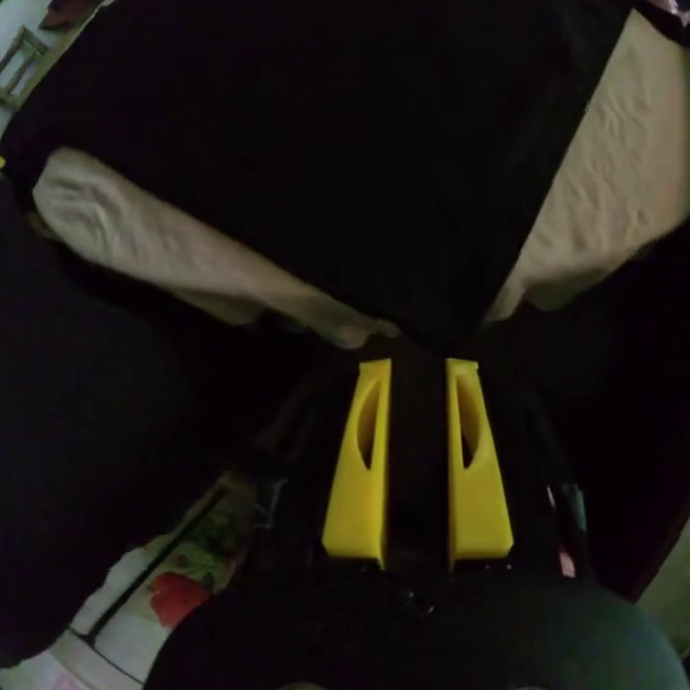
Could you figure out which of the spot at pixel (252, 251) and the spot at pixel (235, 308) is farther away? The spot at pixel (235, 308).
Tell me the distance from the viewpoint to the table at (644, 160). I need it in inches. No need to be exact. About 6 inches.
How far back from the lens is the spot at pixel (286, 121), in inches? No need to be exact. About 8 inches.
The spot at pixel (247, 278) is how far from the camera, in inches? No need to be exact. About 8 inches.
Please determine how far apart the table at (644, 160) and the spot at pixel (286, 121) are. I need it in inches. No need to be exact. About 12 inches.
Guess how far the spot at pixel (245, 216) is from the lens. I need it in inches. No need to be exact. About 8 inches.
